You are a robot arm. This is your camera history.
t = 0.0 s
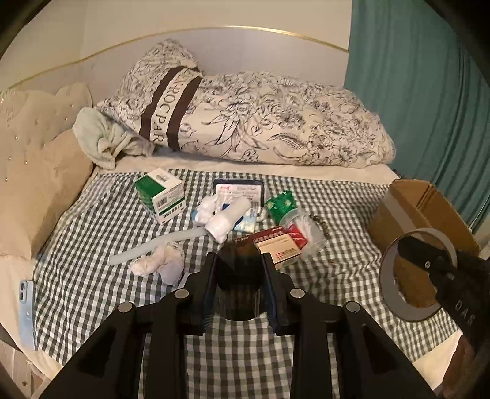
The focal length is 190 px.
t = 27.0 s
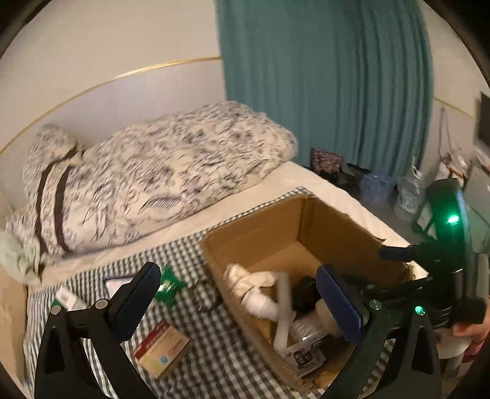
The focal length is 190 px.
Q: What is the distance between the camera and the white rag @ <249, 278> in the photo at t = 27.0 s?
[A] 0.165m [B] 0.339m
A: [B] 0.339m
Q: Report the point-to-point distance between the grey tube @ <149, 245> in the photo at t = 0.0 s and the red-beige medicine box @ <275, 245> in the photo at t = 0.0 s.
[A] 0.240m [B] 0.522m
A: [A] 0.240m
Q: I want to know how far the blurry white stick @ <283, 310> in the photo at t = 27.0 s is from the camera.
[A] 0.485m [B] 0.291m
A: [B] 0.291m
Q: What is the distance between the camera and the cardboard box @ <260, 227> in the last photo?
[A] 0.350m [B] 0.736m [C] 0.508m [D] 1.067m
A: [A] 0.350m
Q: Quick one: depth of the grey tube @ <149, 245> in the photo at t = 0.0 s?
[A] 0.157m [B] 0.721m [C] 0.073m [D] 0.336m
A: [D] 0.336m
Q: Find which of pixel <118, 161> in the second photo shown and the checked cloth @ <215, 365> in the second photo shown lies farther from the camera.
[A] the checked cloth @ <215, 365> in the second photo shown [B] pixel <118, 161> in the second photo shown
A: [B] pixel <118, 161> in the second photo shown
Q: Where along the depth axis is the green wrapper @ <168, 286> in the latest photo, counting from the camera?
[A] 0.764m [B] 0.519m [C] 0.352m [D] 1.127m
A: [C] 0.352m
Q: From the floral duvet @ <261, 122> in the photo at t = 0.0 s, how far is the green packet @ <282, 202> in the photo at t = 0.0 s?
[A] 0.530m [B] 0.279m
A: [B] 0.279m
